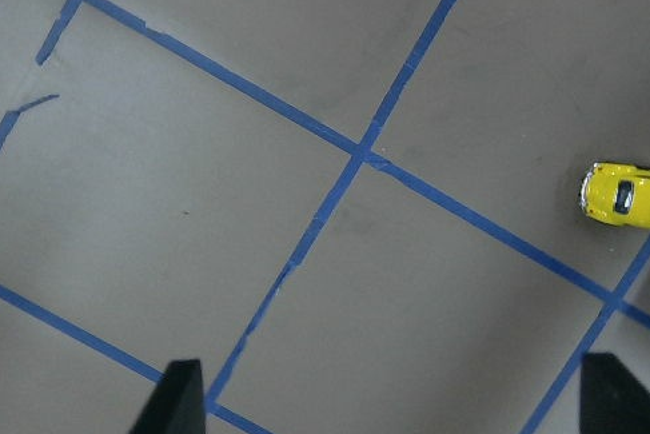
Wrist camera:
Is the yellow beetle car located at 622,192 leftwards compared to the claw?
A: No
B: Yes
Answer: A
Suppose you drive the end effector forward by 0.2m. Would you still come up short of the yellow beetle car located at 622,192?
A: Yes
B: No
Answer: A
